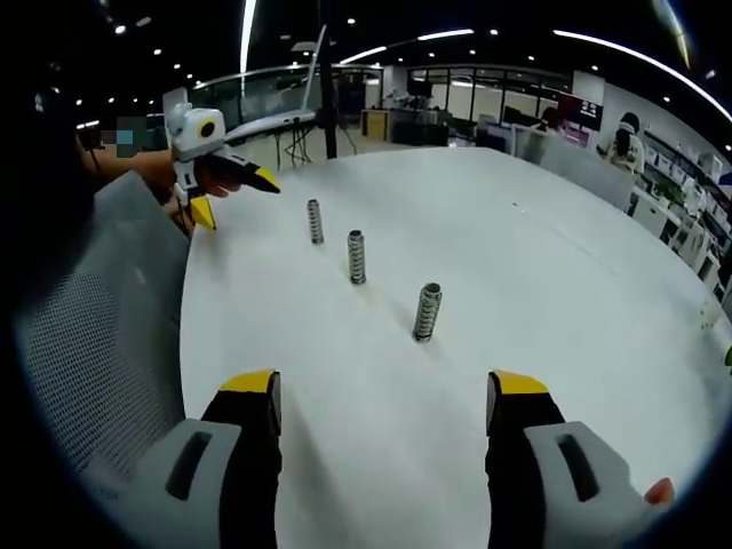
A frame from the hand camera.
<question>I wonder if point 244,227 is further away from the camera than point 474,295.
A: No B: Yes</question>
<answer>B</answer>
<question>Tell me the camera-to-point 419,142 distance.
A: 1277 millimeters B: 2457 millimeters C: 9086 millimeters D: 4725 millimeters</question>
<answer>D</answer>
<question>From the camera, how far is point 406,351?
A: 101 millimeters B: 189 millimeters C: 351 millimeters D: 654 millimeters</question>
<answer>B</answer>
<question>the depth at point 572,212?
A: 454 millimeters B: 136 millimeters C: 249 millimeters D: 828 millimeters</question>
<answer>A</answer>
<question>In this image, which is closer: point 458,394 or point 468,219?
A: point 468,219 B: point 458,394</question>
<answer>B</answer>
